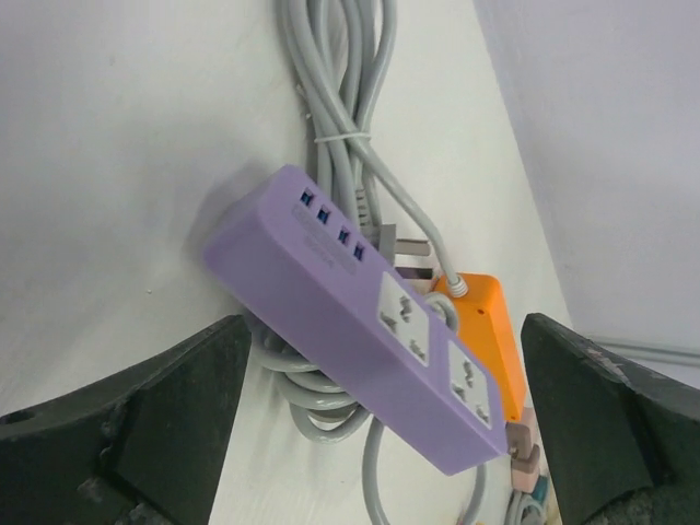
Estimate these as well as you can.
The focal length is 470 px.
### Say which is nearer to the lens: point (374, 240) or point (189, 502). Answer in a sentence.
In the depth comparison of point (374, 240) and point (189, 502), the closer one is point (189, 502).

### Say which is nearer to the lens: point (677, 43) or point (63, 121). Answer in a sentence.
In the depth comparison of point (677, 43) and point (63, 121), the closer one is point (63, 121).

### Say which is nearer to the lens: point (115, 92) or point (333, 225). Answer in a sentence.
In the depth comparison of point (115, 92) and point (333, 225), the closer one is point (115, 92).

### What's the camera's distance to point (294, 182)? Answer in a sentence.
The range from the camera to point (294, 182) is 18.3 cm.

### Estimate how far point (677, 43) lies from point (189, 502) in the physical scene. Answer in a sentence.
Going straight from point (189, 502) to point (677, 43) covers 48.1 cm.

